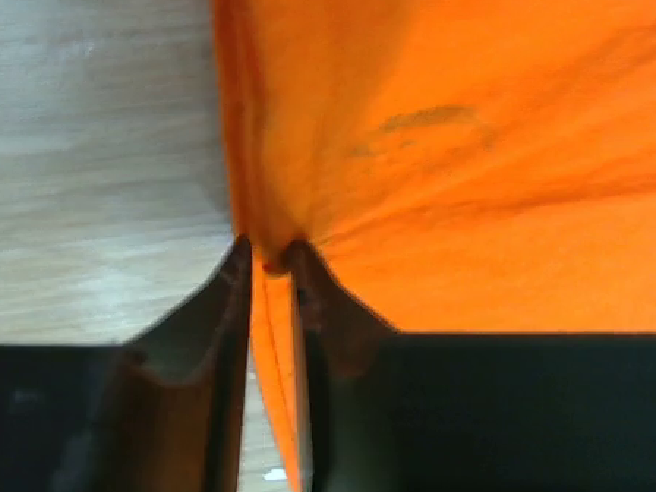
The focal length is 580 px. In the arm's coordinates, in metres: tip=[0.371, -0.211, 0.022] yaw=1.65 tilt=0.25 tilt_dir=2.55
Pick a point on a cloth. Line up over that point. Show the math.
Cloth: pixel (485, 50)
Going straight down, the gripper lands at: (272, 239)
Offset right in the picture ≈ 0.046 m
Offset up in the picture ≈ 0.052 m
Picture right, in the arm's axes = (cos(yaw), sin(yaw)) = (cos(1.65), sin(1.65)) = (-0.079, 0.997)
Picture up, in the arm's axes = (-sin(yaw), cos(yaw)) = (-0.997, -0.079)
Move = offset right · picture right + offset up · picture up = 0.046 · (-0.079, 0.997) + 0.052 · (-0.997, -0.079) = (-0.055, 0.042) m
New position = tip + move = (0.371, -0.211) + (-0.055, 0.042) = (0.316, -0.169) m
Distance to move = √((-0.055)² + 0.042²) = 0.069 m
Already lined up (within 0.02 m)? 0.069 ≥ 0.02, so no
